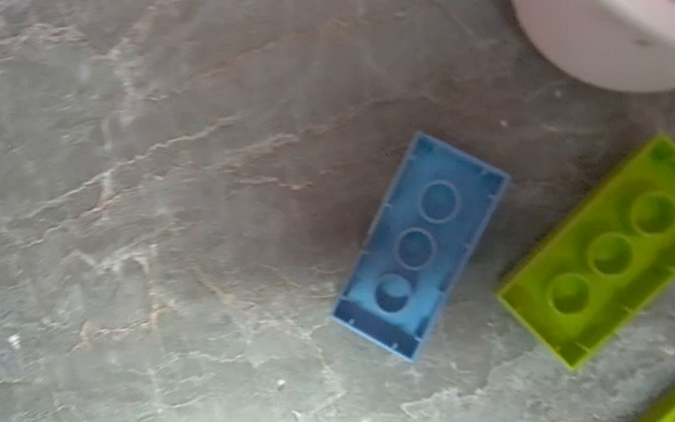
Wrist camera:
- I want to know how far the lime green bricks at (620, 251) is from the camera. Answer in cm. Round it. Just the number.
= 15
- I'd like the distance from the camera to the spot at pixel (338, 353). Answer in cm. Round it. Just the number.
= 17
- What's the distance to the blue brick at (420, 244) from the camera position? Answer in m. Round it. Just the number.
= 0.16
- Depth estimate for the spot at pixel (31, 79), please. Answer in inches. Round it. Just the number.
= 7
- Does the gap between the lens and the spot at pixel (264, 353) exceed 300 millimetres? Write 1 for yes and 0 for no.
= 0
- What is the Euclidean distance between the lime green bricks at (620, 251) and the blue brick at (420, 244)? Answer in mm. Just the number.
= 59
